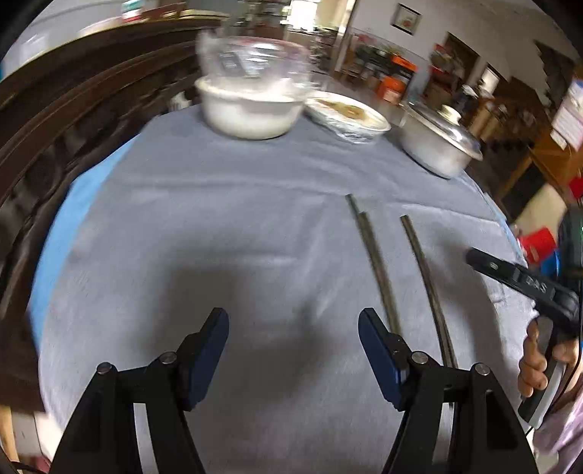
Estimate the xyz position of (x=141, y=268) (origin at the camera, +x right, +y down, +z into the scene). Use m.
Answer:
(-0.136, 0.026, 0.179)

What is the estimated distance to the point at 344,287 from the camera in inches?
8.34

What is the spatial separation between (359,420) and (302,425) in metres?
0.048

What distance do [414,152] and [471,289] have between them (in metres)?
0.301

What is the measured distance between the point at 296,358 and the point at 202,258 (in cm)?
11.8

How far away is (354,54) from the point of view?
3.097 m

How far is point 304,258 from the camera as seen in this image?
8.77 inches

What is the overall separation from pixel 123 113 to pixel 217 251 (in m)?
0.329

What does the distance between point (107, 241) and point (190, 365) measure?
0.197 metres

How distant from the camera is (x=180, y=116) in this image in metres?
0.360

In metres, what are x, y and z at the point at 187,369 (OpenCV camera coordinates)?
(-0.036, 0.045, 0.065)

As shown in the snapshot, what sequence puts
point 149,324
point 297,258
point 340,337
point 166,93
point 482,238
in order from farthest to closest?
point 166,93, point 482,238, point 297,258, point 340,337, point 149,324

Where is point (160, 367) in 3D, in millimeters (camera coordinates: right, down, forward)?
(-46, 45, 63)

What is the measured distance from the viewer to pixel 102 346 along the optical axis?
127 mm

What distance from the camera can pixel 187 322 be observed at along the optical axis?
0.162m

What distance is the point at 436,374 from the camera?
0.194ft

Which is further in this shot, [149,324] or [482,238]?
[482,238]

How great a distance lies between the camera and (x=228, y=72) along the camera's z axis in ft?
0.824

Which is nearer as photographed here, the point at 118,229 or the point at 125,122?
the point at 118,229

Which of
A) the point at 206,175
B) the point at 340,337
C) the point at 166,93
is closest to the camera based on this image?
the point at 340,337

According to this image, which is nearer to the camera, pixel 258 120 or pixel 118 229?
pixel 118 229

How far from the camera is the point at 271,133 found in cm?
33.7

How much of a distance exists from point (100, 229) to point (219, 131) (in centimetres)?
23.6
